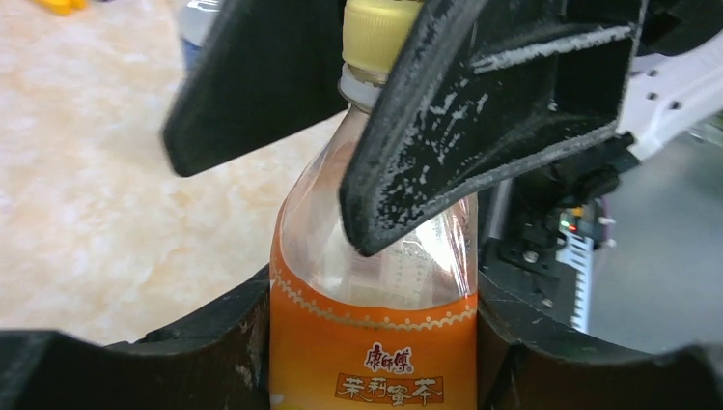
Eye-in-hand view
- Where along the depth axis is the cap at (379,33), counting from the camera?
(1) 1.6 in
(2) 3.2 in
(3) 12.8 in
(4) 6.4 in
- (2) 3.2 in
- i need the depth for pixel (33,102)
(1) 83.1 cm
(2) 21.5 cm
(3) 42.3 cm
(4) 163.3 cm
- (3) 42.3 cm
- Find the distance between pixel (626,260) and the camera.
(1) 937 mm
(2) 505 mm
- (2) 505 mm
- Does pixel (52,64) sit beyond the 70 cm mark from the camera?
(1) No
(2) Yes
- (1) No
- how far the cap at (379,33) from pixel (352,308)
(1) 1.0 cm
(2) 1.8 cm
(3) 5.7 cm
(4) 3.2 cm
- (3) 5.7 cm
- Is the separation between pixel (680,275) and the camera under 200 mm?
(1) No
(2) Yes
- (1) No
